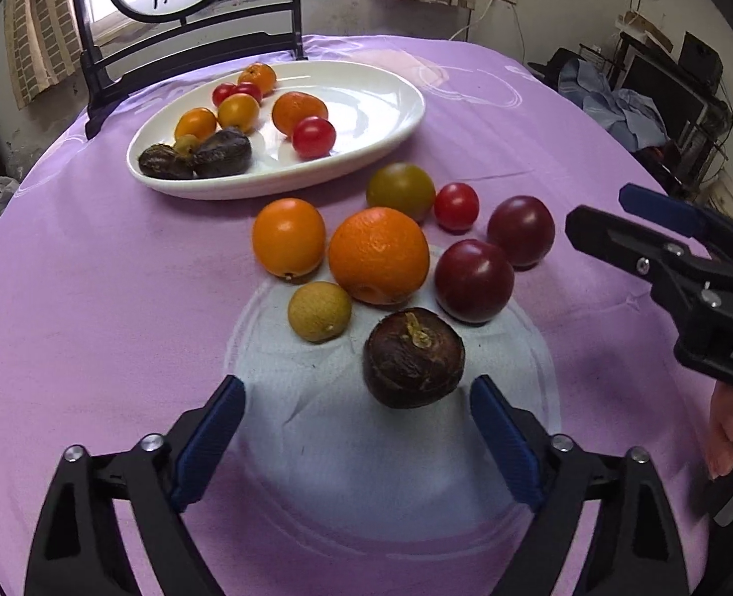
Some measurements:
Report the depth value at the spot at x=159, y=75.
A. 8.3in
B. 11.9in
B
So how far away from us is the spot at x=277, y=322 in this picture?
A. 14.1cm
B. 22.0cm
A
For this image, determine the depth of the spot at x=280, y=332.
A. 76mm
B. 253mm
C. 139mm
C
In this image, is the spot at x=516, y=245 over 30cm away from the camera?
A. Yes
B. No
B
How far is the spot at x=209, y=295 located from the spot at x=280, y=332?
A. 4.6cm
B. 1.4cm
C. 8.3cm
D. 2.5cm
A
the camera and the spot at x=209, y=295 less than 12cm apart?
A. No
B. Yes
A
